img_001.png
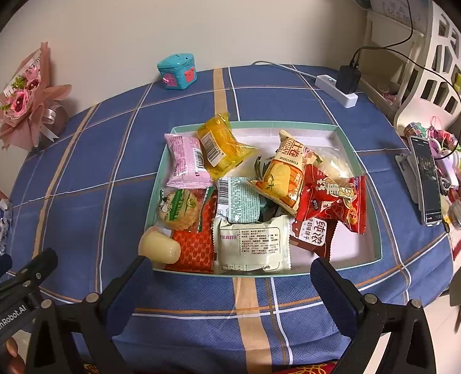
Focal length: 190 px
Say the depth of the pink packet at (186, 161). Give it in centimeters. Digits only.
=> 23.7
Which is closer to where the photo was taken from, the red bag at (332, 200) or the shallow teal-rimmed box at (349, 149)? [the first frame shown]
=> red bag
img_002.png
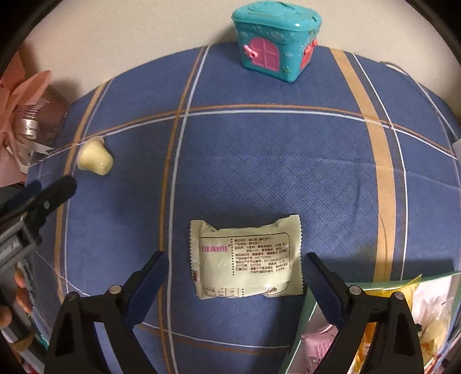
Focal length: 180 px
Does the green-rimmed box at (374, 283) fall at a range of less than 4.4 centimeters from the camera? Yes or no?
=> no
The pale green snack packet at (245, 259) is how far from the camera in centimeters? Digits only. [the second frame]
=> 11.9
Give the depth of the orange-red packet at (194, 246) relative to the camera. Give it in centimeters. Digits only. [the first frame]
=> 20.7
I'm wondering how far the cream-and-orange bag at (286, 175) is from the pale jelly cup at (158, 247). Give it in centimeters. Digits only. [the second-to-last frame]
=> 15.4
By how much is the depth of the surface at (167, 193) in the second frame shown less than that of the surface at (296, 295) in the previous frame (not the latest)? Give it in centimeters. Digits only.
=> 2.7
